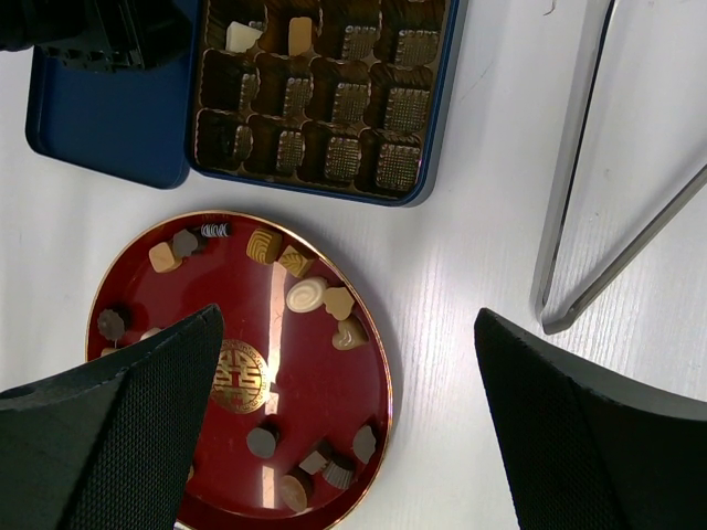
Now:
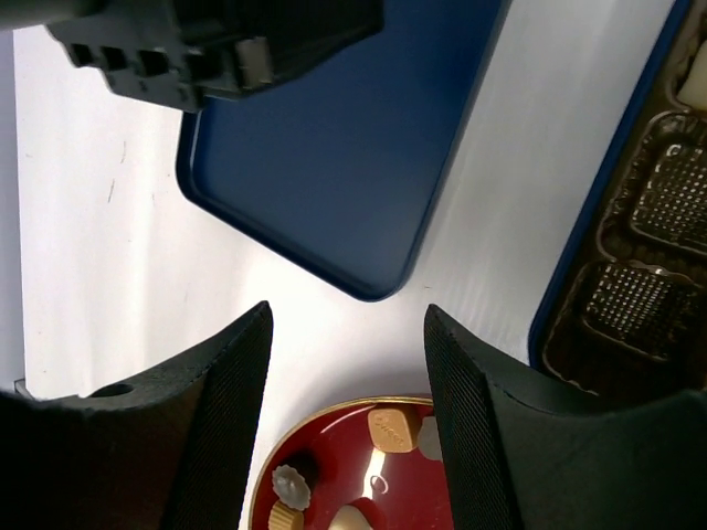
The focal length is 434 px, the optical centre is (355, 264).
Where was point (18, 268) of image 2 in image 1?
out of view
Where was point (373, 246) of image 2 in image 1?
[138, 159]
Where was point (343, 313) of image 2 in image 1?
[128, 205]
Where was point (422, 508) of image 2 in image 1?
[191, 304]
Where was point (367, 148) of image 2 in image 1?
[125, 105]
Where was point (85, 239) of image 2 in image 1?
out of view
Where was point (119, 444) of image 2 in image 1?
on the gripper
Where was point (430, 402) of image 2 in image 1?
[173, 224]
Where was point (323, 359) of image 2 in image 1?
[122, 239]
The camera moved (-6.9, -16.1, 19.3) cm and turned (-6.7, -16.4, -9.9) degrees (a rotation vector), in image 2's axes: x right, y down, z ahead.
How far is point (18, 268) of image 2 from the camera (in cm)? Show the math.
Match in image 1: out of view, so can't triangulate
Depth by eye ≈ 54.3 cm
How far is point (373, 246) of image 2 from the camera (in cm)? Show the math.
Match in image 1: (138, 159)
Lens distortion: small
With the camera's turn undone = (138, 159) rotated by (6.7, 16.4, 9.9) degrees = (295, 91)
Parallax in y = 91 - 246 = -155 px
Pixels from centre = 91 - 264 = -173 px
Depth = (focal length × move down - pixels from centre × move ahead) / parallax = (434 × (-16.1) - (-173) × 19.3) / (-155) = (-6987.4 - (-3338.9)) / (-155) = -3648.5 / (-155) = 23.5 cm
